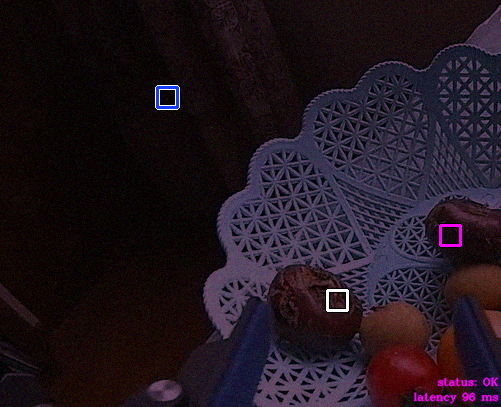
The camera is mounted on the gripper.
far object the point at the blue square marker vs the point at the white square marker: The point at the blue square marker.
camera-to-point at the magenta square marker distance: 0.5 feet.
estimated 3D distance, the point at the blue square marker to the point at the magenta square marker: 4.1 feet.
